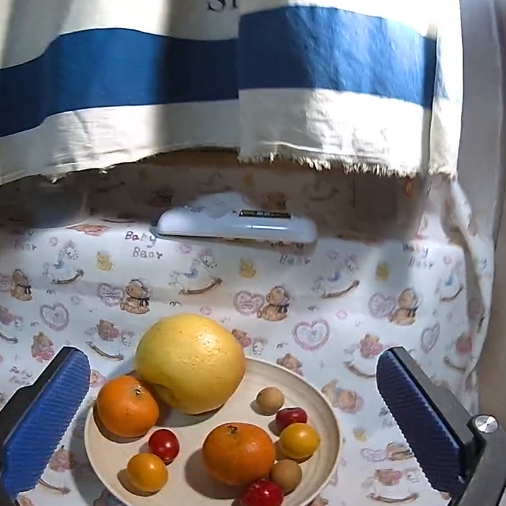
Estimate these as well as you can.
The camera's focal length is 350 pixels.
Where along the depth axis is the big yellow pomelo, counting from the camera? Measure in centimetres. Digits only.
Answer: 24.0
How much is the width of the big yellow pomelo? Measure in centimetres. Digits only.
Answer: 8.4
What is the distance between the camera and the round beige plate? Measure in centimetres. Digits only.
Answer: 23.4
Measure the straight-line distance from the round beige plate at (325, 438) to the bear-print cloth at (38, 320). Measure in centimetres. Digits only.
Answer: 30.4
